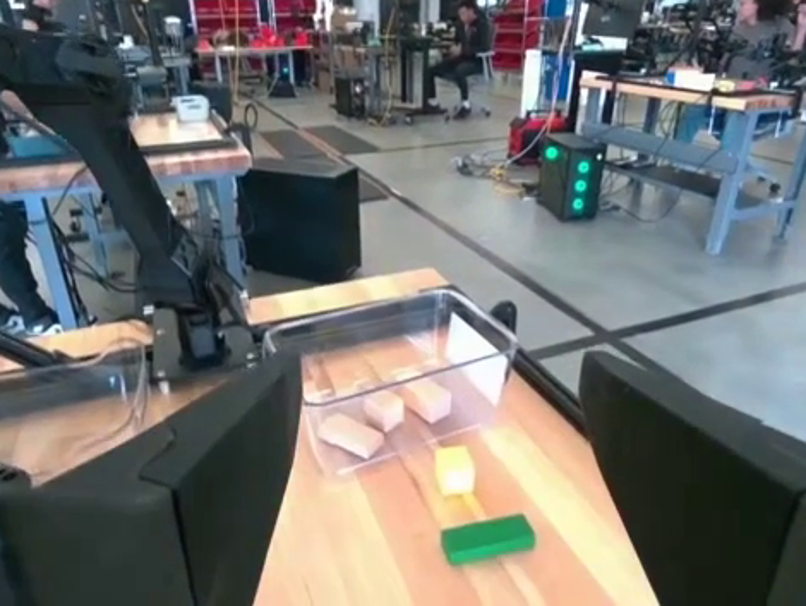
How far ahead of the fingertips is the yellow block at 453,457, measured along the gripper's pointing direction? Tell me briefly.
Approx. 13.4 inches.
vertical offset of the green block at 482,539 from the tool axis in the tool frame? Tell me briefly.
Just 11.7 inches down.
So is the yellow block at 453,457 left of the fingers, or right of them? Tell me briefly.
Looks like right.
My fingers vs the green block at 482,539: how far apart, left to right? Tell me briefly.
My estimate is 2.9 inches right.
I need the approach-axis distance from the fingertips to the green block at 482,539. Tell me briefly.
It's 10.2 inches.
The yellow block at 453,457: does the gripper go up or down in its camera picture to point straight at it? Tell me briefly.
Nudge it down.
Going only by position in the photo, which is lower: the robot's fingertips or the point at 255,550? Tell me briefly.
The point at 255,550 is lower in the photo.
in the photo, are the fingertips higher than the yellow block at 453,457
Yes.
